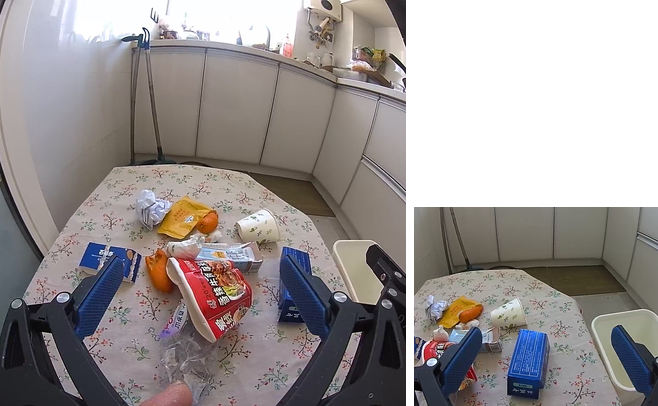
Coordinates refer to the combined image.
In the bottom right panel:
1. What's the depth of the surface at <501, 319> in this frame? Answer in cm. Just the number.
37.1
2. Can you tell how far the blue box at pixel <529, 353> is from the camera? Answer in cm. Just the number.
28.2
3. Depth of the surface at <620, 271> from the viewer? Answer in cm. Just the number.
90.6
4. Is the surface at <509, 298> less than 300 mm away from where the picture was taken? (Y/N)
N
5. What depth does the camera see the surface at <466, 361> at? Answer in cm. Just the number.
8.8
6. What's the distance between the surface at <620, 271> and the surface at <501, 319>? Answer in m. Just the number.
0.865
